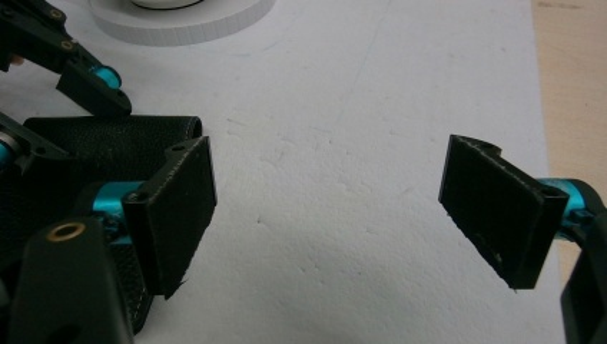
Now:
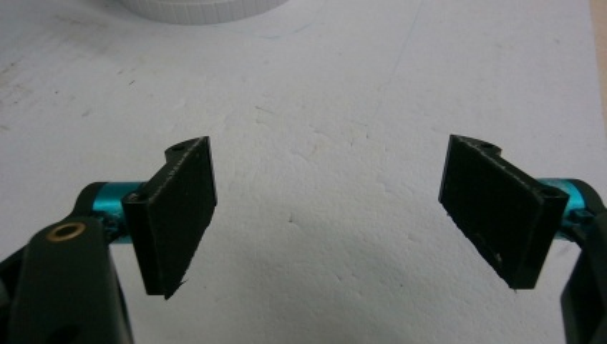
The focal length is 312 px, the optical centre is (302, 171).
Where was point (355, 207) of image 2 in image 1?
[318, 205]
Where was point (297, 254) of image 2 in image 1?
[264, 251]
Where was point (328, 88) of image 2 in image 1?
[294, 99]
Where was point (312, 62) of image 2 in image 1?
[280, 76]
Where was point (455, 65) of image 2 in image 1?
[412, 74]
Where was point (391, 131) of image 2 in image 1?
[352, 136]
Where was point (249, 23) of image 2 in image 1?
[222, 43]
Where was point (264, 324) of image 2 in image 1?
[233, 315]
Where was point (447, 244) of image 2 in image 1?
[401, 234]
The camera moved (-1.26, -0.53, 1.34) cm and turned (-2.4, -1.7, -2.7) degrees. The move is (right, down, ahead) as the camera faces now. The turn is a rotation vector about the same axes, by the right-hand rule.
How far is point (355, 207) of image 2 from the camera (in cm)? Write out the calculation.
Match in image 1: (318, 205)
Lens distortion: small
With the camera's turn undone = (318, 205) rotated by (2.4, 1.7, 2.7) degrees = (326, 193)
Parallax in x = 326 − 355 = -29 px
Pixels from centre = 326 − 302 = 24 px
Depth = (focal length × move right − pixels from centre × move ahead) / parallax = (312 × (-1.26) − 24 × 1.34) / (-29) = (-393.12 − 32.16) / (-29) = -425.28 / (-29) = 14.7 cm
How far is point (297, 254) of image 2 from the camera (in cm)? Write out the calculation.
Match in image 1: (264, 251)
Lens distortion: small
With the camera's turn undone = (264, 251) rotated by (2.4, 1.7, 2.7) degrees = (270, 235)
Parallax in x = 270 − 297 = -27 px
Pixels from centre = 270 − 302 = -32 px
Depth = (focal length × move right − pixels from centre × move ahead) / parallax = (312 × (-1.26) − (-32) × 1.34) / (-27) = (-393.12 − (-42.88)) / (-27) = -350.24 / (-27) = 13.0 cm
